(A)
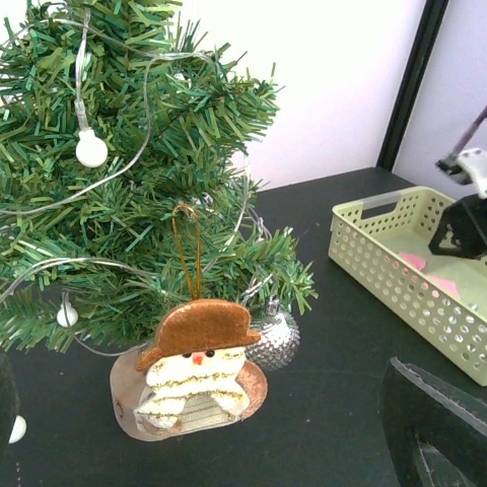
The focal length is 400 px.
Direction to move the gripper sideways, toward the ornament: left.
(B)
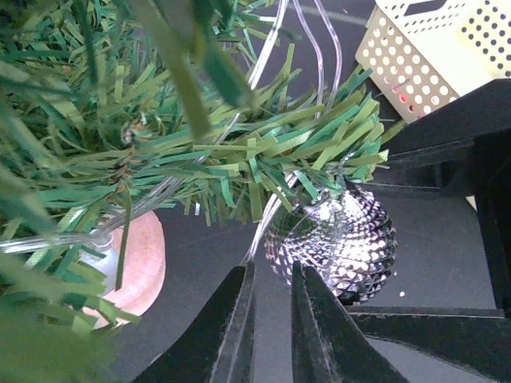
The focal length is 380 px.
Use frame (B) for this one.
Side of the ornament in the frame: right.
